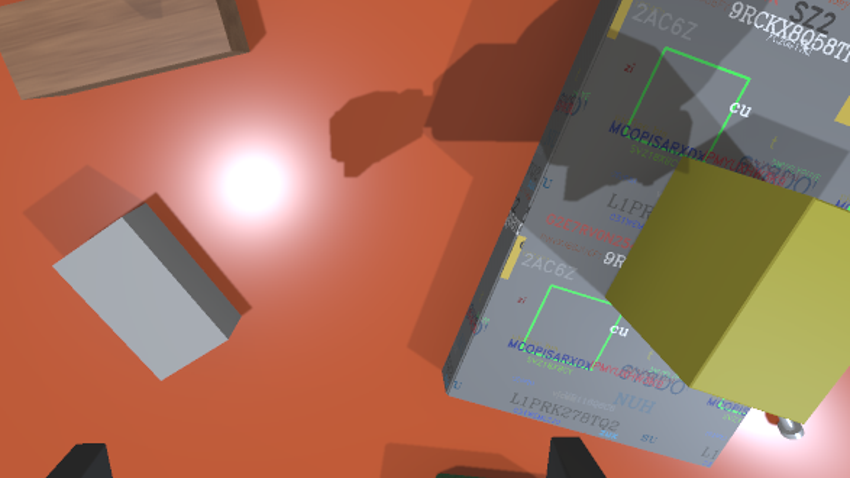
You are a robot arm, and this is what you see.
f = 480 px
the block at x=119, y=29 vs the block at x=742, y=288 nearest fingers:
The block at x=742, y=288
Cam view up-or-down from the gripper's centerline for the book:
Up
in-plane offset from the gripper axis to the point at x=504, y=2:
Right 6.8cm and up 11.5cm
the book depth (from camera):
21.5cm
the block at x=151, y=291 horizontal offset from tool tip:
Left 9.9cm
sideways move to the book:
Right 11.5cm
side offset from the jaws to the bolt:
Right 24.9cm
